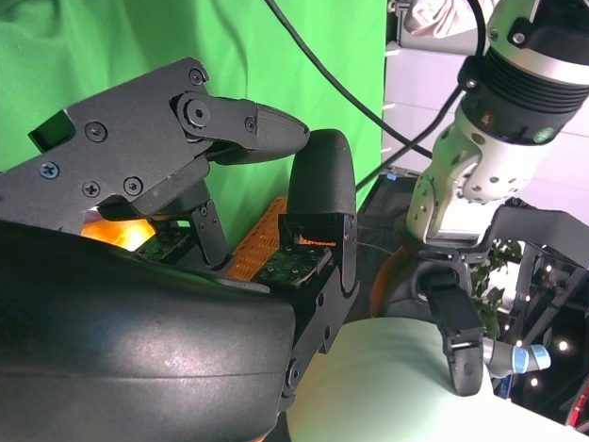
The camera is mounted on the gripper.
In camera coordinates, the spot at (454, 315) has a depth of 28.4 centimetres.
The 3D distance between the spot at (287, 21) and the spot at (25, 62) comes to 25.3 centimetres.
Between the spot at (92, 12) and the spot at (146, 66), the one that comes first in depth is the spot at (92, 12).
Comparing the spot at (539, 103) with the spot at (287, 21), the object at greater depth is the spot at (287, 21).
